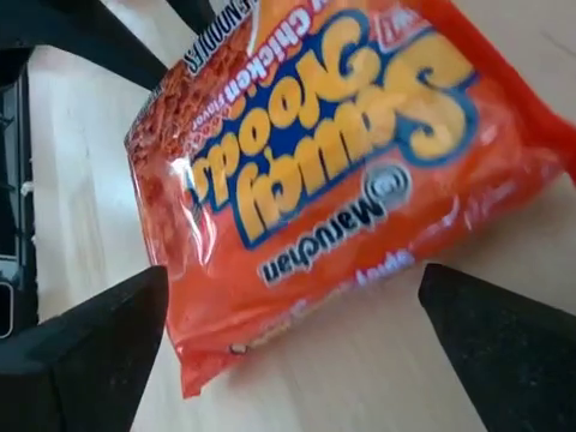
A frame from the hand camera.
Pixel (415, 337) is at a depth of 11.0 cm.
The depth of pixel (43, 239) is 27.9 cm.
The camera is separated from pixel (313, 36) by 10.7 cm.
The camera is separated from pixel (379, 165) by 9.3 cm.
